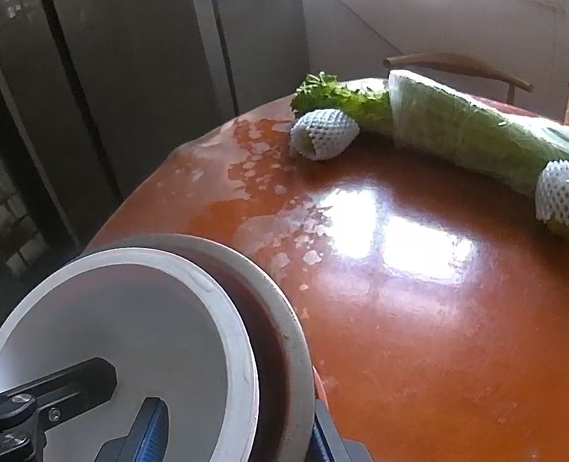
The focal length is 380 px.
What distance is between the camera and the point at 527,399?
16.8 cm

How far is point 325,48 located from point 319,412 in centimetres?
138.8

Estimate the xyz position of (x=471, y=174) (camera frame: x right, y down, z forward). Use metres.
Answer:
(0.198, -0.068, 0.365)

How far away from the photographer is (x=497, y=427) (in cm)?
15.8

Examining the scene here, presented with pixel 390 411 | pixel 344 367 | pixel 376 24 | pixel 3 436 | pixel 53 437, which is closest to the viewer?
pixel 3 436

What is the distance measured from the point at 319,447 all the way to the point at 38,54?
131.8 cm

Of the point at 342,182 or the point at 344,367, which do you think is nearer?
the point at 344,367

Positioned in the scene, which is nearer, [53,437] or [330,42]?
[53,437]

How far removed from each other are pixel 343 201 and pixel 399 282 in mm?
104

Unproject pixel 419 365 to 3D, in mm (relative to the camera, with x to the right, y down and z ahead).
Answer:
(79, 72, 195)

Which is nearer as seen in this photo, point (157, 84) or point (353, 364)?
point (353, 364)

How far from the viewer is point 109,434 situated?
5.04 inches

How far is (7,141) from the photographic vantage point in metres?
1.243

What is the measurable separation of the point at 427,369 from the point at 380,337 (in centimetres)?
3.5

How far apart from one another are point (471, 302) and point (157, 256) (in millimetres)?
203

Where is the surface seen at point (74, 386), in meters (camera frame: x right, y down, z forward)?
(-0.078, 0.055, 0.115)

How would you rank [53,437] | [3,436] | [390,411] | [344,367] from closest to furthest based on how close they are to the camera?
[3,436] < [53,437] < [390,411] < [344,367]

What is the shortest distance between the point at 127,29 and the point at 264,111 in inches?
21.36

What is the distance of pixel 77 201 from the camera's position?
135.2 centimetres

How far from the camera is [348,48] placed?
1.245 meters

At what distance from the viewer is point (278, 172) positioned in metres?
0.380

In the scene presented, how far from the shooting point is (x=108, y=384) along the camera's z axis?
13.1 centimetres

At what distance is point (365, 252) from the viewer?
0.901 ft
